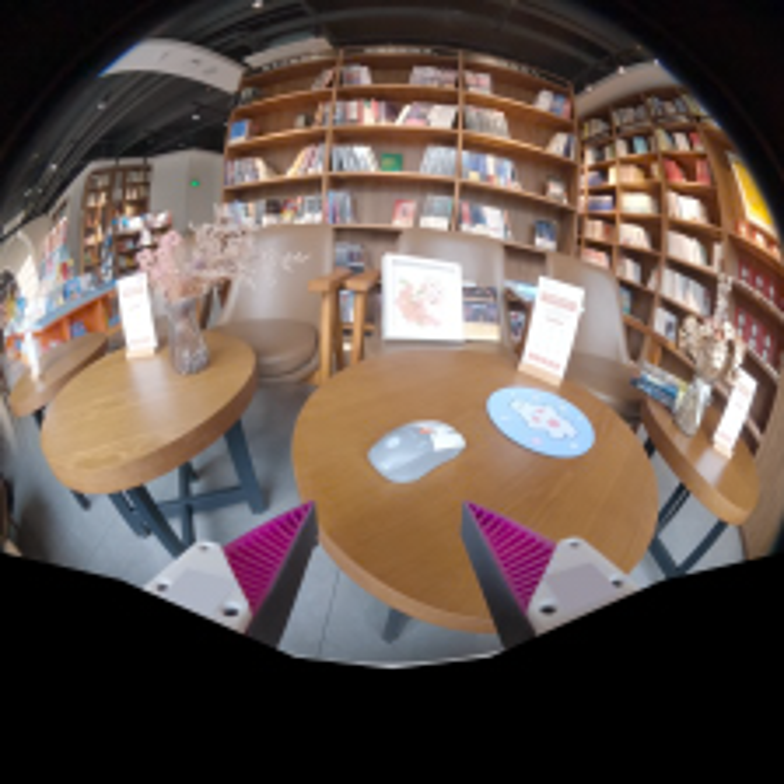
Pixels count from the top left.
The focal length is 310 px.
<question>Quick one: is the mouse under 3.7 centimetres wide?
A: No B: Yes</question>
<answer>A</answer>
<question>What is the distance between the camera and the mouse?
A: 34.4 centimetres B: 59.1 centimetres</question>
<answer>A</answer>
